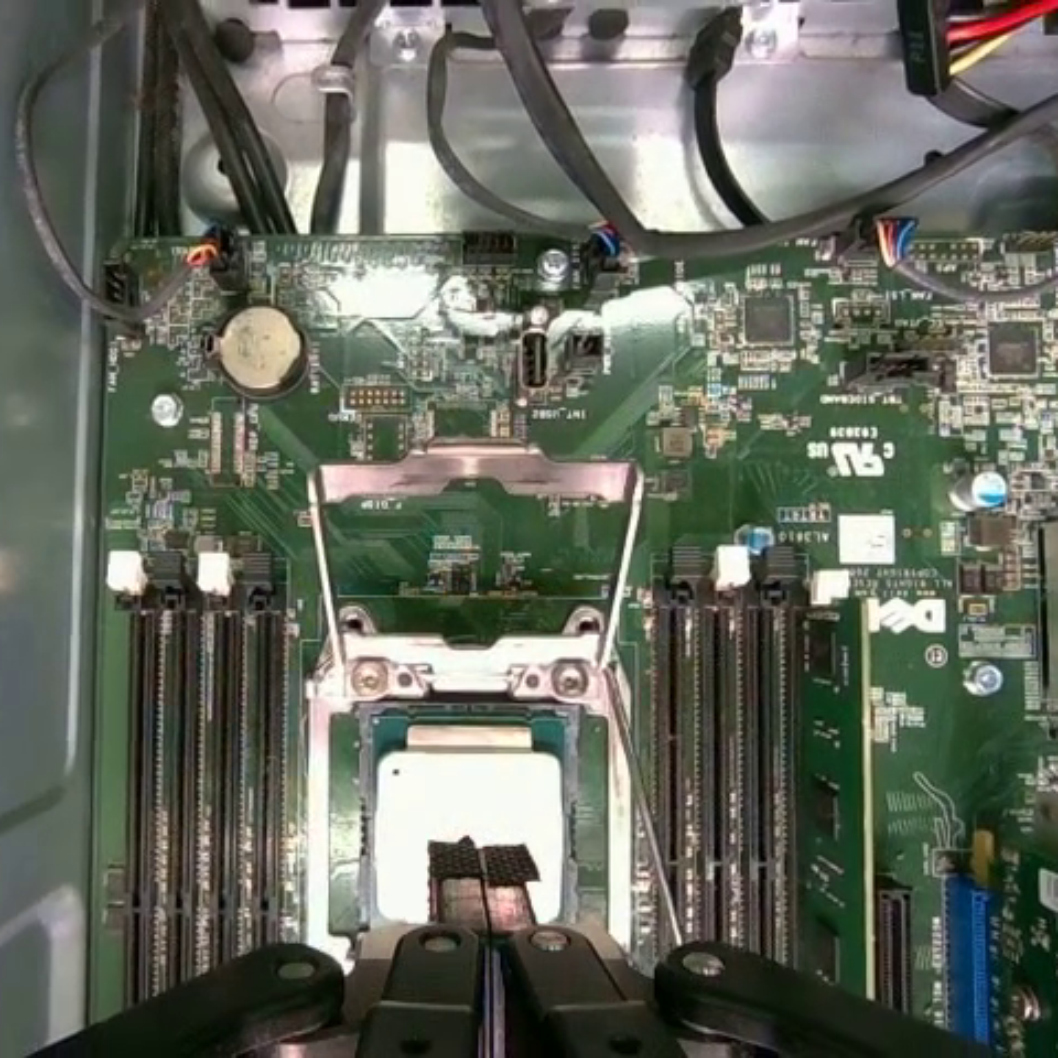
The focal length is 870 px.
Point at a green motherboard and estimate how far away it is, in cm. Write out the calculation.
Position in the image: (774, 501)
Edge pixels: (101, 625), (1046, 650)
Size in pixels = sqrt((1046 - 101)^2 + (650 - 625)^2) = 945 px
Physical size: about 22.4 cm
Distance from the camera = focal length * physical size / size in pixels = 870 * 22.4 / 945 = 20.6 cm
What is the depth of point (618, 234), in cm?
19.4
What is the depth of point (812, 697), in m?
0.193
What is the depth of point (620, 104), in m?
0.228
